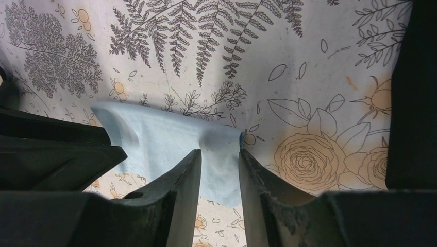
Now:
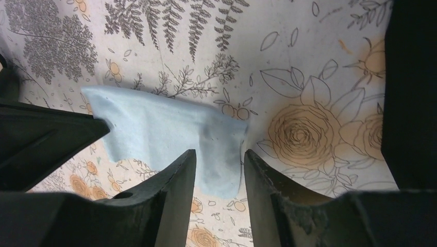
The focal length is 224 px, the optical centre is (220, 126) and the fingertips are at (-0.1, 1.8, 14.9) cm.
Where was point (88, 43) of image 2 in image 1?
[92, 61]
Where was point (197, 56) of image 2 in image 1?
[204, 81]
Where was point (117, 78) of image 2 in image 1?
[122, 97]
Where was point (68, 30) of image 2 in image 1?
[71, 47]
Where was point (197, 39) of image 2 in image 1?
[205, 66]
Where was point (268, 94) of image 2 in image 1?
[275, 122]
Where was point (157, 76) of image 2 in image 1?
[163, 98]
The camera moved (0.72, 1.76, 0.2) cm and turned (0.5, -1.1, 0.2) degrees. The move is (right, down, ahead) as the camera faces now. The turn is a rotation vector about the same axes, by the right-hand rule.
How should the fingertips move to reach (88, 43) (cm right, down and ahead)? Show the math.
In image 1: (92, 61)
Lens distortion: small
With the camera's turn undone = (92, 61) rotated by (-0.5, 1.1, -0.2) degrees = (98, 64)
Shift in y = 64 - 43 = 21 px
Pixels from centre = 64 - 126 = -62 px
Depth = (focal length · move down - pixels from centre · move ahead) / shift = (224 · 1.76 - (-62) · 0.2) / 21 = (394.24 - (-12.4)) / 21 = 406.64 / 21 = 19.4 cm
Right of the camera ≈ -11.7 cm
Down from the camera ≈ -7.2 cm
From the fingertips = (right, down, depth) - fingertips = (-11.7, -7.2, 19.4) - (-0.1, 1.8, 14.9) = (-11.6, -9.0, 4.5) cm
Between the fingers? no
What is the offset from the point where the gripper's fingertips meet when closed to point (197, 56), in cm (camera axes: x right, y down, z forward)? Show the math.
In image 1: (204, 81)
Lens distortion: small
With the camera's turn undone = (204, 81) rotated by (-0.5, 1.1, -0.2) degrees = (208, 83)
Shift in y = 83 - 56 = 27 px
Pixels from centre = 83 - 126 = -43 px
Depth = (focal length · move down - pixels from centre · move ahead) / shift = (224 · 1.76 - (-43) · 0.2) / 27 = (394.24 - (-8.6)) / 27 = 402.84 / 27 = 14.9 cm
Right of the camera = (x - centre x) · depth / focal length = (197 - 220) · 14.9 / 224 = -1.5 cm
Down from the camera = (y - centre y) · depth / focal length = (56 - 126) · 14.9 / 224 = -4.7 cm
From the fingertips = (right, down, depth) - fingertips = (-1.5, -4.7, 14.9) - (-0.1, 1.8, 14.9) = (-1.4, -6.5, 0.0) cm
Between the fingers? no
